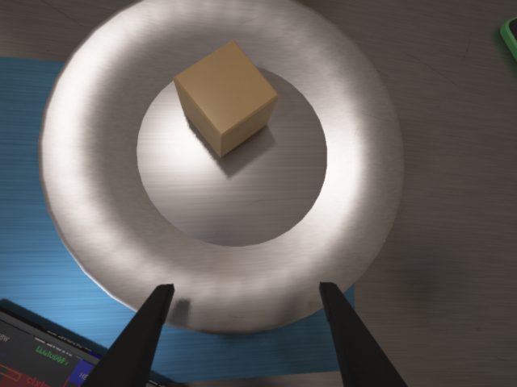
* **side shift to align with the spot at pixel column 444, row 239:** 16.3 centimeters to the right
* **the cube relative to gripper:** 1.3 centimeters to the left; 7.8 centimeters up; 7.3 centimeters forward
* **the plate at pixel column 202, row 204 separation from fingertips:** 7.8 centimeters
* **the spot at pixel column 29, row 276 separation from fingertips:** 15.0 centimeters
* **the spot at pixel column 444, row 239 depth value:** 22.3 centimeters
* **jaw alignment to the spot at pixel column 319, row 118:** 5.7 centimeters to the right; 5.2 centimeters up
